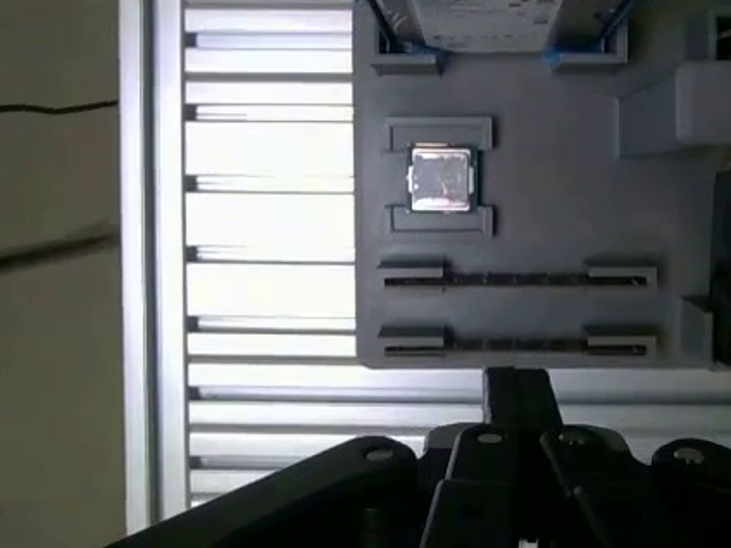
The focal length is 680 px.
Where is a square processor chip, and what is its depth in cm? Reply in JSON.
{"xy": [442, 171], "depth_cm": 35.6}
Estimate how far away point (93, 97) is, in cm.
116.5
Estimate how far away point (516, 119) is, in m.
0.366
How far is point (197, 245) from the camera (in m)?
0.380
